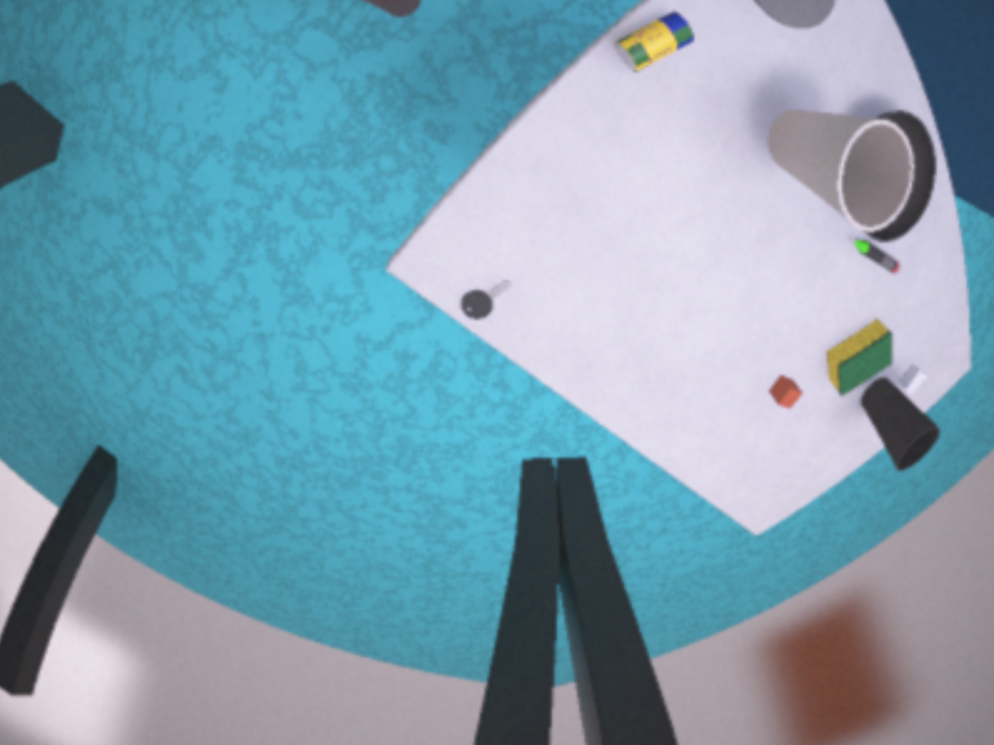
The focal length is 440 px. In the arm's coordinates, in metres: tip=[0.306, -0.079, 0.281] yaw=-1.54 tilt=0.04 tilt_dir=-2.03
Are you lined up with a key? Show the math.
Key: at (480, 301)
Where the gripper would land: (514, 207)
Error right in the picture ≈ -0.029 m
Error up in the picture ≈ -0.079 m
Picture right, in the arm's axes = (cos(yaw), sin(yaw)) = (cos(-1.54), sin(-1.54)) = (0.031, -1.000)
Picture up, in the arm's axes = (-sin(yaw), cos(yaw)) = (1.000, 0.031)
Move = error right × picture right + error up × picture up = -0.029 × (0.031, -1.000) + (-0.079) × (1.000, 0.031) = (-0.080, 0.027) m
Goal = tip + move = (0.306, -0.079) + (-0.080, 0.027) = (0.226, -0.052) m
Distance to move = √((-0.080)² + 0.027²) = 0.084 m
Lined up (within 0.02 m)? 0.084 ≥ 0.02, so no
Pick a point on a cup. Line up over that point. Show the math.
Cup: at (867, 163)
Where the gripper would land: (514, 207)
Error right in the picture ≈ 0.265 m
Error up in the picture ≈ 0.075 m
Picture right, in the arm's axes = (cos(yaw), sin(yaw)) = (cos(-1.54), sin(-1.54)) = (0.031, -1.000)
Picture up, in the arm's axes = (-sin(yaw), cos(yaw)) = (1.000, 0.031)
Move = error right × picture right + error up × picture up = 0.265 × (0.031, -1.000) + 0.075 × (1.000, 0.031) = (0.083, -0.263) m
Goal = tip + move = (0.306, -0.079) + (0.083, -0.263) = (0.389, -0.342) m
Distance to move = √(0.083² + (-0.263)²) = 0.276 m
Lined up already (within 0.02 m)? 0.276 ≥ 0.02, so no
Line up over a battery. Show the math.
Battery: at (655, 41)
Where the gripper would land: (514, 207)
Error right in the picture ≈ 0.093 m
Error up in the picture ≈ 0.130 m
Picture right, in the arm's axes = (cos(yaw), sin(yaw)) = (cos(-1.54), sin(-1.54)) = (0.031, -1.000)
Picture up, in the arm's axes = (-sin(yaw), cos(yaw)) = (1.000, 0.031)
Move = error right × picture right + error up × picture up = 0.093 × (0.031, -1.000) + 0.130 × (1.000, 0.031) = (0.133, -0.089) m
Goal = tip + move = (0.306, -0.079) + (0.133, -0.089) = (0.439, -0.168) m
Distance to move = √(0.133² + (-0.089)²) = 0.160 m
Lined up already (within 0.02 m)? 0.160 ≥ 0.02, so no
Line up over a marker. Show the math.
Marker: at (877, 256)
Where the gripper would land: (514, 207)
Error right in the picture ≈ 0.367 m
Error up in the picture ≈ -0.019 m
Picture right, in the arm's axes = (cos(yaw), sin(yaw)) = (cos(-1.54), sin(-1.54)) = (0.031, -1.000)
Picture up, in the arm's axes = (-sin(yaw), cos(yaw)) = (1.000, 0.031)
Move = error right × picture right + error up × picture up = 0.367 × (0.031, -1.000) + (-0.019) × (1.000, 0.031) = (-0.008, -0.368) m
Goal = tip + move = (0.306, -0.079) + (-0.008, -0.368) = (0.298, -0.447) m
Distance to move = √((-0.008)² + (-0.368)²) = 0.368 m
Lined up already (within 0.02 m)? 0.368 ≥ 0.02, so no
